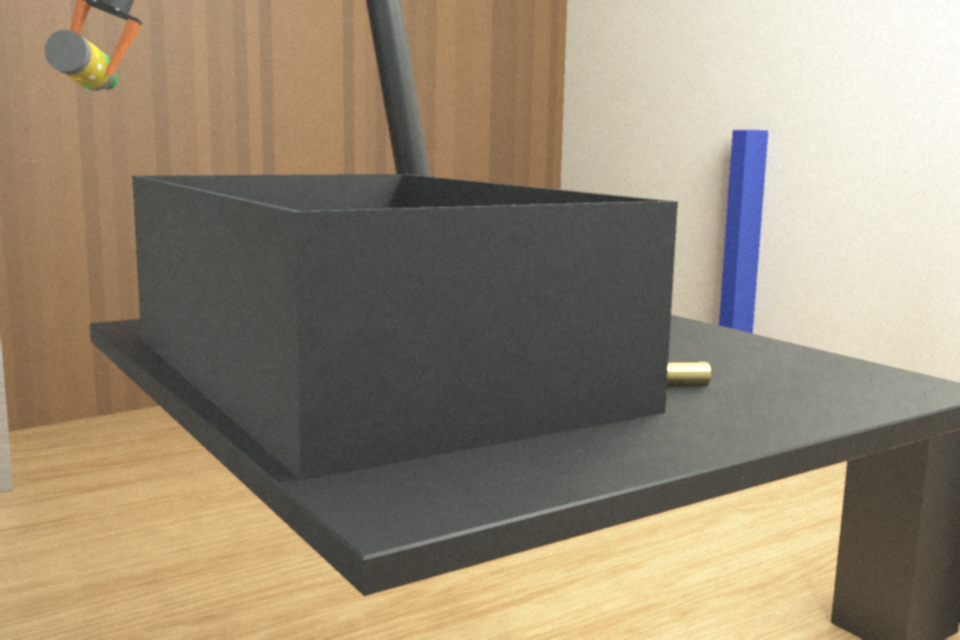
Who's farther from the camera here, the surface at <600, 184> or the bottle located at <79, 60>?
Options: the surface at <600, 184> | the bottle located at <79, 60>

the surface at <600, 184>

distance from camera to the surface at <402, 192>?
Options: 2.88 m | 1.42 m

1.42 m

Depth-wise, the surface at <67, 5> or the surface at <590, 114>: which comes first?
Options: the surface at <590, 114> | the surface at <67, 5>

the surface at <67, 5>

